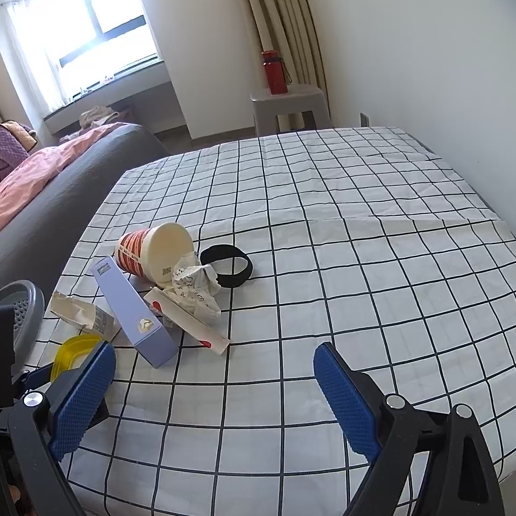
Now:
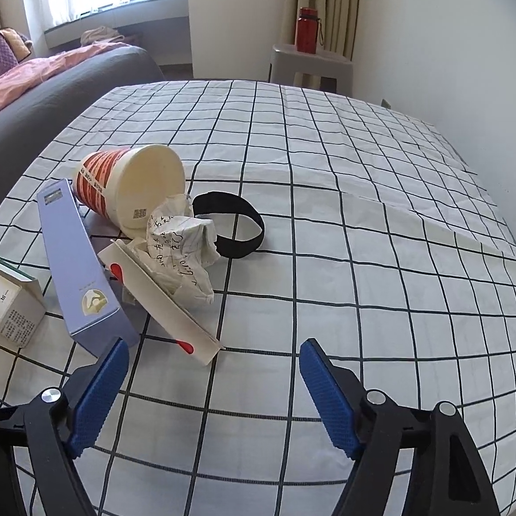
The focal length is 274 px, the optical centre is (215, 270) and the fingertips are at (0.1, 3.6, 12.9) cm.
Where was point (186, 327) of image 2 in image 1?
[204, 332]
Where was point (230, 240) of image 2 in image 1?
[227, 275]
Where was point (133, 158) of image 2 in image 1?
[154, 234]
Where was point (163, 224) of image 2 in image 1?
[181, 273]
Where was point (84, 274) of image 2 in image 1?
[137, 312]
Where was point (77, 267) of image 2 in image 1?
[132, 308]
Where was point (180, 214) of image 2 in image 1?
[192, 265]
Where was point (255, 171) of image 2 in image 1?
[243, 223]
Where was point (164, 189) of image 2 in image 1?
[179, 251]
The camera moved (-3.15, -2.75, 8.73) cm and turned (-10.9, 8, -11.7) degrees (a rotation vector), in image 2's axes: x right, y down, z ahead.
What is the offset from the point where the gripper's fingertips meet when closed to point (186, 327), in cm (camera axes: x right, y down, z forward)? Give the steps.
Same point in image 1: (204, 332)
Lens distortion: small
Without the rotation = (204, 332) rotated by (10.9, -8, 11.7) degrees = (159, 272)
Shift in y = 272 − 327 = -55 px
Pixels from centre = 272 − 270 = 2 px
Depth = (focal length × move down − pixels from centre × move ahead) ÷ shift = (274 × (-2.75) − 2 × 8.73) ÷ (-55) = (-753.5 − 17.46) ÷ (-55) = -770.96 ÷ (-55) = 14.0 cm
Right of the camera = (x − centre x) × depth ÷ focal length = (186 − 215) × 14.0 ÷ 274 = -1.5 cm
Down from the camera = (y − centre y) × depth ÷ focal length = (327 − 270) × 14.0 ÷ 274 = 2.9 cm
Offset = (right, down, depth) − fingertips = (-1.5, 2.9, 14.0) − (0.1, 3.6, 12.9) = (-1.6, -0.7, 1.1) cm
Between the fingers? maybe
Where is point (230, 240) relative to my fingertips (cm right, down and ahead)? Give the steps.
Same point in image 1: (227, 275)
Lens distortion: small
Without the rotation = (227, 275) rotated by (10.9, -8, 11.7) degrees = (193, 221)
Shift in x = 193 − 230 = -37 px
Pixels from centre = 193 − 215 = -22 px
Depth = (focal length × move right − pixels from centre × move ahead) ÷ shift = (274 × (-3.15) − (-22) × 8.73) ÷ (-37) = (-863.1 − (-192.06)) ÷ (-37) = -671.04 ÷ (-37) = 18.1 cm
Right of the camera = (x − centre x) × depth ÷ focal length = (230 − 215) × 18.1 ÷ 274 = 1.0 cm
Down from the camera = (y − centre y) × depth ÷ focal length = (240 − 270) × 18.1 ÷ 274 = -2.0 cm
Offset = (right, down, depth) − fingertips = (1.0, -2.0, 18.1) − (0.1, 3.6, 12.9) = (0.9, -5.6, 5.2) cm
Between the fingers? no
